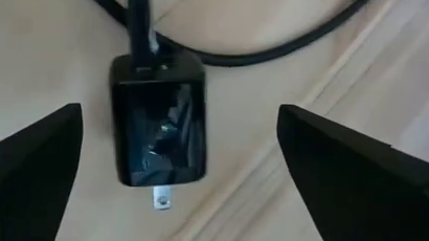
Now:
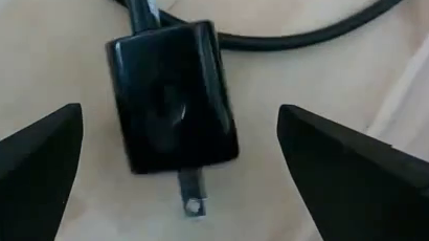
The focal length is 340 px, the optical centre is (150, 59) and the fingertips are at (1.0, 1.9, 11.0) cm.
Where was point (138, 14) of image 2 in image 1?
[138, 43]
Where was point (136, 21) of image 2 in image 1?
[136, 49]
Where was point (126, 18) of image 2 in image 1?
[121, 35]
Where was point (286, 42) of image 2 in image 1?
[246, 59]
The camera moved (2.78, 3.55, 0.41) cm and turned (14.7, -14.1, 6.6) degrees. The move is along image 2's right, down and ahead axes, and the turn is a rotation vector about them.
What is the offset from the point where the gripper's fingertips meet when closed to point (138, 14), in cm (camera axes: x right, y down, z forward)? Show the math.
Same point in image 1: (138, 43)
Lens distortion: small
Without the rotation = (138, 43) rotated by (-14.7, 14.1, -6.6) degrees = (227, 129)
Shift in y = 129 - 14 = 115 px
Pixels from centre = 129 - 59 = 70 px
Depth = (focal length * move down - pixels from centre * move ahead) / shift = (340 * 3.55 - 70 * 0.41) / 115 = (1207 - 28.7) / 115 = 1178.3 / 115 = 10.2 cm
Right of the camera = (x - centre x) * depth / focal length = (138 - 150) * 10.2 / 340 = -0.4 cm
Down from the camera = (y - centre y) * depth / focal length = (14 - 59) * 10.2 / 340 = -1.3 cm
From the fingertips = (right, down, depth) - fingertips = (-0.4, -1.3, 10.2) - (1.0, 1.9, 11.0) = (-1.4, -3.2, -0.8) cm
Would the fingertips close on that exact spot? no
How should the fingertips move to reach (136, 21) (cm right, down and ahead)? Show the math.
Same point in image 1: (136, 49)
Lens distortion: small
Without the rotation = (136, 49) rotated by (-14.7, 14.1, -6.6) degrees = (226, 135)
Shift in y = 135 - 21 = 114 px
Pixels from centre = 135 - 59 = 76 px
Depth = (focal length * move down - pixels from centre * move ahead) / shift = (340 * 3.55 - 76 * 0.41) / 114 = (1207 - 31.16) / 114 = 1175.84 / 114 = 10.3 cm
Right of the camera = (x - centre x) * depth / focal length = (136 - 150) * 10.3 / 340 = -0.4 cm
Down from the camera = (y - centre y) * depth / focal length = (21 - 59) * 10.3 / 340 = -1.2 cm
From the fingertips = (right, down, depth) - fingertips = (-0.4, -1.2, 10.3) - (1.0, 1.9, 11.0) = (-1.4, -3.1, -0.7) cm
Would the fingertips close on that exact spot? no
